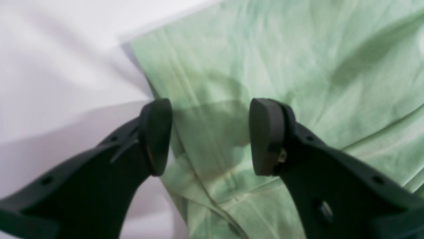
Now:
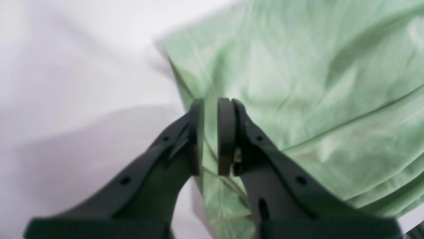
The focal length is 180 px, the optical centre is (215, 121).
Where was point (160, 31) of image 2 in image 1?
[128, 30]
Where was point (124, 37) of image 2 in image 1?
[80, 34]
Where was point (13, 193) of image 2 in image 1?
out of view
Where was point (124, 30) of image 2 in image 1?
[79, 26]
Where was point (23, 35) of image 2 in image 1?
out of view
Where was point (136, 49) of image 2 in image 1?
[96, 51]
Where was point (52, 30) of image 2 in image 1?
out of view
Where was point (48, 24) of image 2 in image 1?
out of view
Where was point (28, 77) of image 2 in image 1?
out of view
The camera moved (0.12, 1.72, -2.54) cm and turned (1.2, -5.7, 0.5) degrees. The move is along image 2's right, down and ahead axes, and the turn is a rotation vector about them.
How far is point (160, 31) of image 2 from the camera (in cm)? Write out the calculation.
Same point in image 1: (128, 30)
Lens distortion: small
Without the rotation = (128, 30) rotated by (-1.2, 5.7, -0.5) degrees = (149, 39)
Disparity in x = 149 - 160 = -11 px
Pixels from centre = 149 - 215 = -66 px
Depth = (focal length * move right - pixels from centre * move ahead) / disparity = (180 * 0.12 - (-66) * (-2.54)) / (-11) = (21.6 - 167.64) / (-11) = -146.04 / (-11) = 13.3 cm
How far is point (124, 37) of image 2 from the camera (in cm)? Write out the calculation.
Same point in image 1: (80, 34)
Lens distortion: small
Without the rotation = (80, 34) rotated by (-1.2, 5.7, -0.5) degrees = (107, 45)
Disparity in x = 107 - 124 = -17 px
Pixels from centre = 107 - 215 = -108 px
Depth = (focal length * move right - pixels from centre * move ahead) / disparity = (180 * 0.12 - (-108) * (-2.54)) / (-17) = (21.6 - 274.32) / (-17) = -252.72 / (-17) = 14.9 cm
